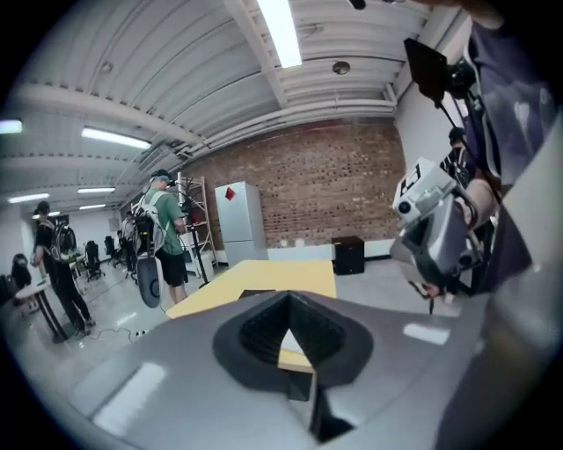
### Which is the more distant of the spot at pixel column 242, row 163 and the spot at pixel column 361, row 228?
The spot at pixel column 242, row 163

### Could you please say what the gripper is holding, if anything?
Nothing that can be clearly seen

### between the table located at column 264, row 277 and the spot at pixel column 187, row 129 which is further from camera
The spot at pixel column 187, row 129

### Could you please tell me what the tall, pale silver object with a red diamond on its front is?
A refrigerator

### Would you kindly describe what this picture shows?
A wide-angle view from a gripper shows a bright indoor workspace with a brick wall, a yellow tabletop, several people and some equipment.

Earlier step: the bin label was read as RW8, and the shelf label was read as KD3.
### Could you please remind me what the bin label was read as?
The bin label was read as RW8.

